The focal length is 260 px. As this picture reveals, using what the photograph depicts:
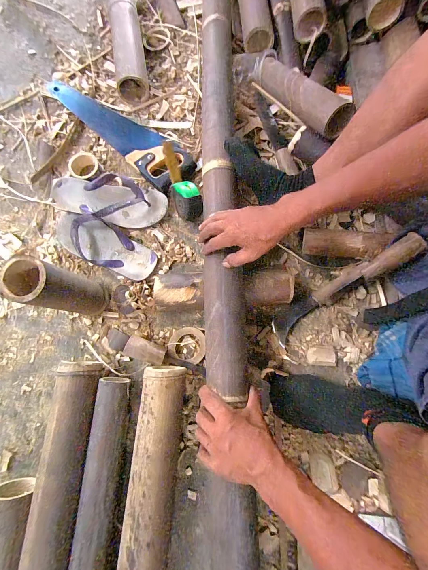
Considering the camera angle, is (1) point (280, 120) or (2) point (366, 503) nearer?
(2) point (366, 503)

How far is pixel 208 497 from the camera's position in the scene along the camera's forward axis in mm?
488

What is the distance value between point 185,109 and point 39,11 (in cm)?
52.7

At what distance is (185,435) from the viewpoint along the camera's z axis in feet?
1.642

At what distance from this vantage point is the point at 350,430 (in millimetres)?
488

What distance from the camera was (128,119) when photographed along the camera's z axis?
2.116 ft

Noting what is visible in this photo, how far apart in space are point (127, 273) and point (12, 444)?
1.300 ft

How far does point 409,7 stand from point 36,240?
931 millimetres

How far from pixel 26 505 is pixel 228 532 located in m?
0.376

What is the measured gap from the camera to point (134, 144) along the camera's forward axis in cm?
62.8

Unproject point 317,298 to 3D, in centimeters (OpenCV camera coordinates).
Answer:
(21.4, 2.7, 53.2)

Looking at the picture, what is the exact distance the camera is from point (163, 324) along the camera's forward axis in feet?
1.803

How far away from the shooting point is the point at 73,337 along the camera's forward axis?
54.8 cm

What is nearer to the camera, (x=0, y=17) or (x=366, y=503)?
(x=366, y=503)

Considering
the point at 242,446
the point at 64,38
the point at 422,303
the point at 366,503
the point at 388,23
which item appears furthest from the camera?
the point at 64,38

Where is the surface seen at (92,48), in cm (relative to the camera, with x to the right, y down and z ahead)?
(-33.6, -65.8, 70.1)

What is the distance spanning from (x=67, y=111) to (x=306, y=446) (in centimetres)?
93.3

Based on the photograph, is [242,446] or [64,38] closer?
[242,446]

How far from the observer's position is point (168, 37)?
69.0 centimetres

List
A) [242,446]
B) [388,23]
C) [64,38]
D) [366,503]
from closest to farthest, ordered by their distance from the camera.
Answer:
[242,446]
[366,503]
[388,23]
[64,38]

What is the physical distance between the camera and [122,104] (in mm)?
661

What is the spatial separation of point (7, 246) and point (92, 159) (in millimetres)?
282

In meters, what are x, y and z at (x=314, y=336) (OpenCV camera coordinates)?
(0.208, 0.108, 0.537)
